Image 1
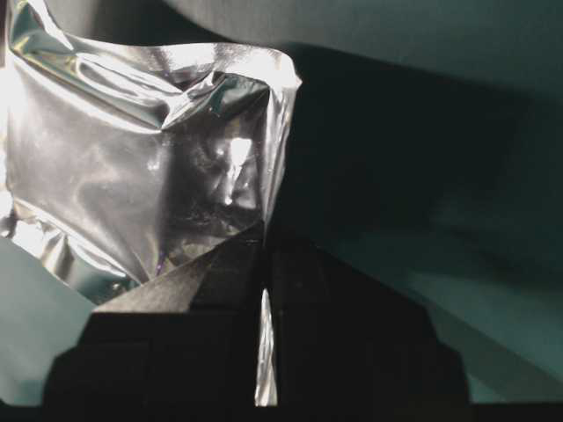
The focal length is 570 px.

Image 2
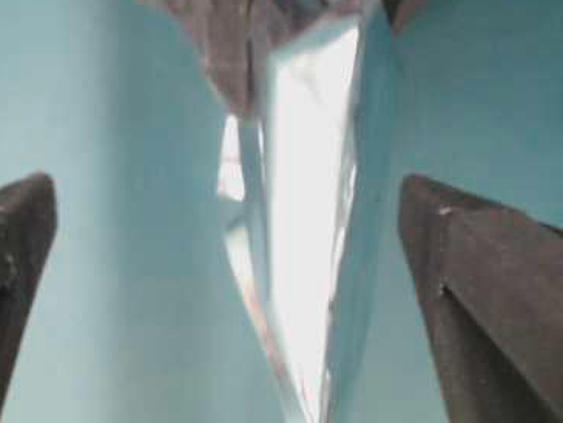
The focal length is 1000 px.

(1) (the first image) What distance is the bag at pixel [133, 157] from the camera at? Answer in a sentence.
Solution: The range from the camera to the bag at pixel [133, 157] is 0.191 m.
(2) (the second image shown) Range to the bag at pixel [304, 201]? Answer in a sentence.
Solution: The bag at pixel [304, 201] appears at a camera distance of 0.172 m.
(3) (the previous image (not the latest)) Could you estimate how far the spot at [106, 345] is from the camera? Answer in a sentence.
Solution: The estimated depth of the spot at [106, 345] from the camera is 0.080 m.
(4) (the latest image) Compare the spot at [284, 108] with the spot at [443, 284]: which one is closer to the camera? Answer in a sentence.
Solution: Of the spot at [284, 108] and the spot at [443, 284], the shallower in depth is the spot at [443, 284].
